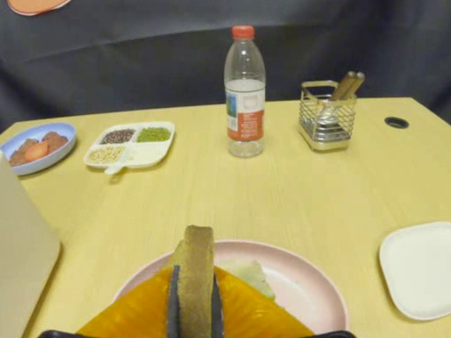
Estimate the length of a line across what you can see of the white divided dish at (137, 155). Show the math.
Real span: about 17.1 cm
Edge pixels: (85, 154), (173, 138)
Span in the image = sqrt((173 - 85)^2 + (154 - 138)^2) = 89 px
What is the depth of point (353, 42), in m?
0.708
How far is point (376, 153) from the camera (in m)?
0.459
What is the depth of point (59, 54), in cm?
72.9
